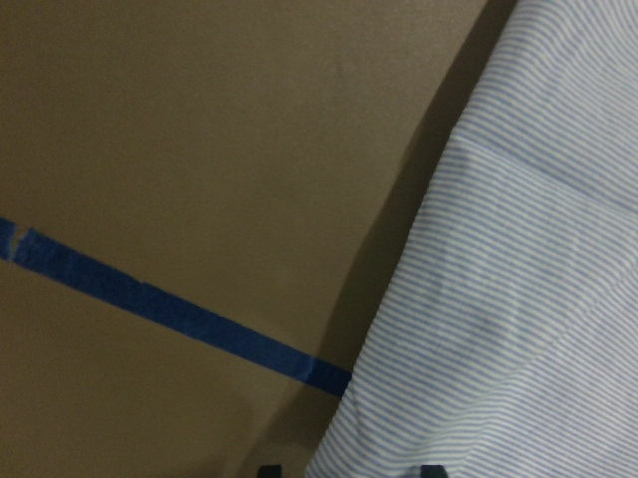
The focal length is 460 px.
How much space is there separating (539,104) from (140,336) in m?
0.16

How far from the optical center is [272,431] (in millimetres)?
170

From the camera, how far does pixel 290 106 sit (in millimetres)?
148

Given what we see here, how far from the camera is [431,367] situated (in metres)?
0.16

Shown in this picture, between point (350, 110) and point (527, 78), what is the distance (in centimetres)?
6.8

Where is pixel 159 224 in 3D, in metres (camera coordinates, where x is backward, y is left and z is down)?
(-0.141, 0.049, -0.005)

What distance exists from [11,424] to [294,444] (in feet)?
0.30

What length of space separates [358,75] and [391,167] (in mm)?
34

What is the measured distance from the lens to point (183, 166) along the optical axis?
14.1 cm

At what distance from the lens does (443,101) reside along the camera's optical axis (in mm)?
168

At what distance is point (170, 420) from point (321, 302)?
0.210 feet

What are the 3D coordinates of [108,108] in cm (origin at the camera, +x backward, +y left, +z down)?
(-13.0, 5.9, -3.7)

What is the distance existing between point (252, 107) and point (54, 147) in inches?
2.24

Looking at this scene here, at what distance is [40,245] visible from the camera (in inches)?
5.12

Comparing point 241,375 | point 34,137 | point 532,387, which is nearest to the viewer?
point 34,137

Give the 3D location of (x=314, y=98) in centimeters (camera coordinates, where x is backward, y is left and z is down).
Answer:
(-15.0, 0.2, -4.6)

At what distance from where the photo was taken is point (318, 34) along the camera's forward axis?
0.15 metres

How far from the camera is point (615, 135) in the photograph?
7.33 inches

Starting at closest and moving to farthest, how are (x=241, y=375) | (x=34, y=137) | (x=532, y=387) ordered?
1. (x=34, y=137)
2. (x=241, y=375)
3. (x=532, y=387)

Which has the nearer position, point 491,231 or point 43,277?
point 43,277

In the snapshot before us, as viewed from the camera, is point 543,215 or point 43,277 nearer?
point 43,277

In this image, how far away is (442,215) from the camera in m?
0.17

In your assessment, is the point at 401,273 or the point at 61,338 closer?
the point at 61,338
